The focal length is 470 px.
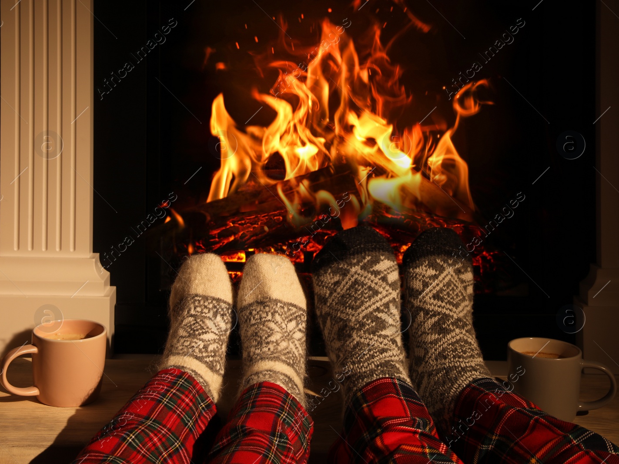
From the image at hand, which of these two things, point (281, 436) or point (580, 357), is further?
point (580, 357)

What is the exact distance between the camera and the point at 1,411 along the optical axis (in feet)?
2.65

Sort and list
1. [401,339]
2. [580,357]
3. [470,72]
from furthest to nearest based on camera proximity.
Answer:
1. [470,72]
2. [401,339]
3. [580,357]

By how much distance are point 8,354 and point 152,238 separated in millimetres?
389

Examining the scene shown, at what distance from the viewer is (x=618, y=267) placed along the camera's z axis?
3.18ft

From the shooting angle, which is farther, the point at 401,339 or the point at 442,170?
the point at 442,170

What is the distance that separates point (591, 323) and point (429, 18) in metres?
0.76

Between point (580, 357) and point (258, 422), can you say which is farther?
point (580, 357)

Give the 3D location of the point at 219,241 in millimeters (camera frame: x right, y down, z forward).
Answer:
(-214, 22, 1109)

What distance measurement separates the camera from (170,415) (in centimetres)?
63

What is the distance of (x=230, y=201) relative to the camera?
110cm

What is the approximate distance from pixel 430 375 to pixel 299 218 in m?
0.47

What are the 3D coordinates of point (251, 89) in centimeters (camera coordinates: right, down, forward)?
(-14, -33, 109)

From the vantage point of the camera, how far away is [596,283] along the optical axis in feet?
3.19

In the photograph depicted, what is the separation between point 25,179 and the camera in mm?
988

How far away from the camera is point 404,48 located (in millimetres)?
1080

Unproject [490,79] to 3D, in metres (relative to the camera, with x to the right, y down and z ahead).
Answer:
(0.41, -0.35, 1.06)

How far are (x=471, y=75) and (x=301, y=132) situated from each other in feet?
1.35

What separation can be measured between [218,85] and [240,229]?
0.34m

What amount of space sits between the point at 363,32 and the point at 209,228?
0.58 metres

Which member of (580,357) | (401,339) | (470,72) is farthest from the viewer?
(470,72)

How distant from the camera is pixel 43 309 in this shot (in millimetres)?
994

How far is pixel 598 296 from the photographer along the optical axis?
0.97m
